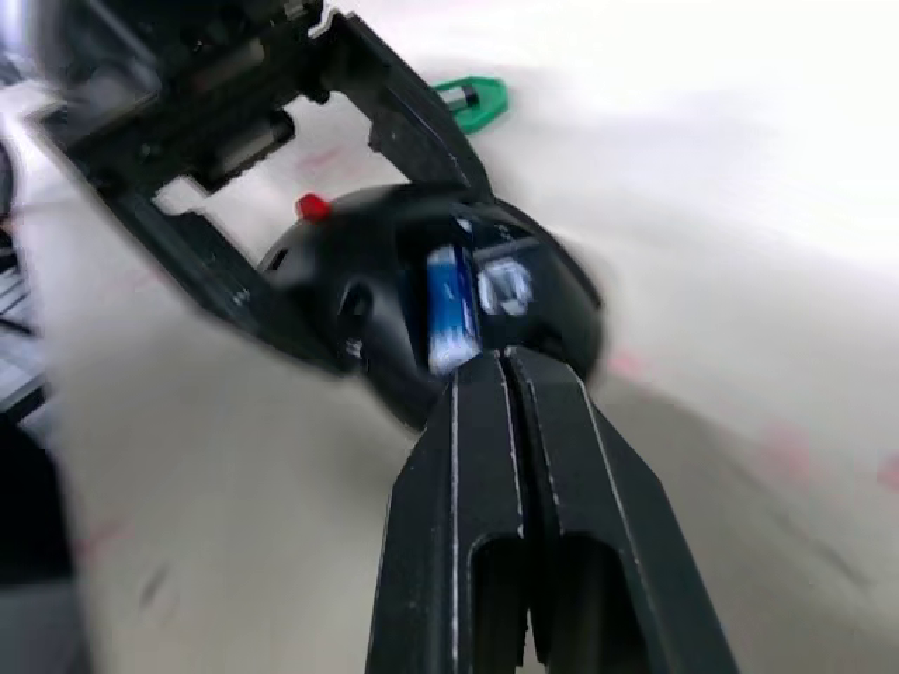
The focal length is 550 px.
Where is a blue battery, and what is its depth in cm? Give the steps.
Location: (454, 340)
Opposite edges: (429, 310), (474, 309)
Span in pixels = √((474 − 429)² + (310 − 309)²) = 45 px
True span ≈ 1.0 cm
Distance = focal length × true span / span in pixels = 550 × 1.0 / 45 = 12.2 cm
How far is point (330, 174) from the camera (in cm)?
22.6
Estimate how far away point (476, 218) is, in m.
0.134
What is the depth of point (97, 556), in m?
0.130
